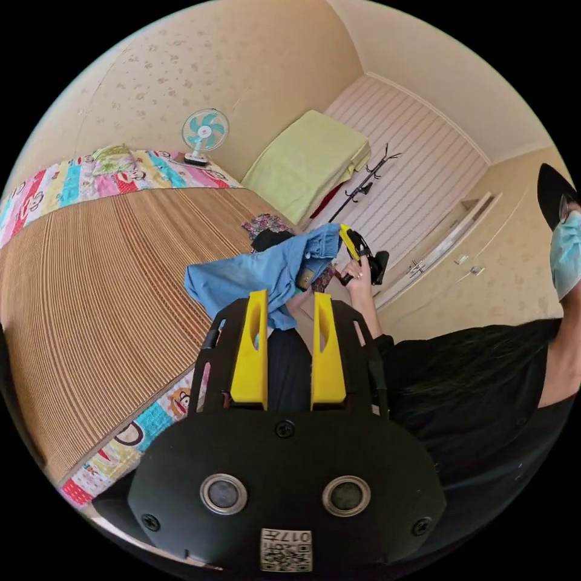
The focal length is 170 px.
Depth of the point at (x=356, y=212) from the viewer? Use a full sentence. Relative to the camera, the point at (x=356, y=212) sits at a depth of 196.5 cm.
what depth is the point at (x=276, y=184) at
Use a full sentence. The point at (x=276, y=184) sits 182.6 cm from the camera.
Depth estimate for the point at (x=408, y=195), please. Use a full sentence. The picture puts the point at (x=408, y=195) at a depth of 163.0 cm.
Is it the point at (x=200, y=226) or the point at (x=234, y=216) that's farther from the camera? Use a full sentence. Between the point at (x=234, y=216) and the point at (x=200, y=226), the one that lies farther from the camera is the point at (x=234, y=216).
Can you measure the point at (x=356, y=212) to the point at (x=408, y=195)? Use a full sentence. Going straight from the point at (x=356, y=212) to the point at (x=408, y=195) covers 72.6 cm.
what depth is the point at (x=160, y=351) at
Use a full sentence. Along the camera's viewing axis, the point at (x=160, y=351) is 29.7 cm out.
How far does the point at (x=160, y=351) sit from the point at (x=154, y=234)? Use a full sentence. The estimated distance from the point at (x=160, y=351) to the point at (x=154, y=234) is 42.7 cm.
